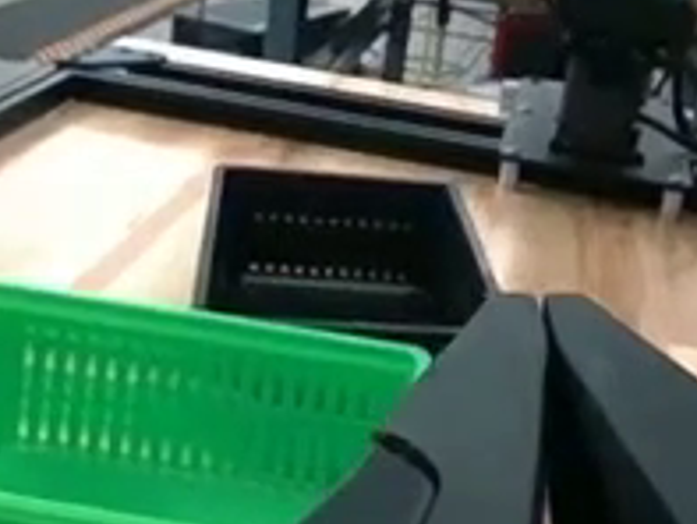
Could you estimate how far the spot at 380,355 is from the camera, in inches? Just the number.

15.4

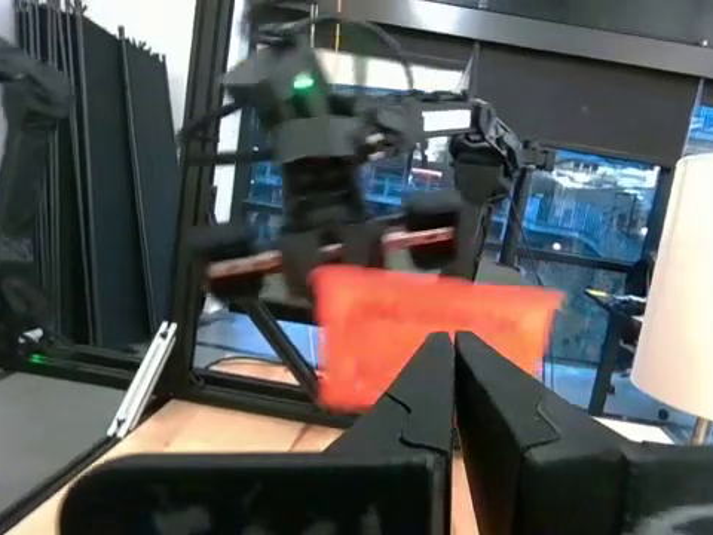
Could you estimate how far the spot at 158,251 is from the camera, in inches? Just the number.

112.6

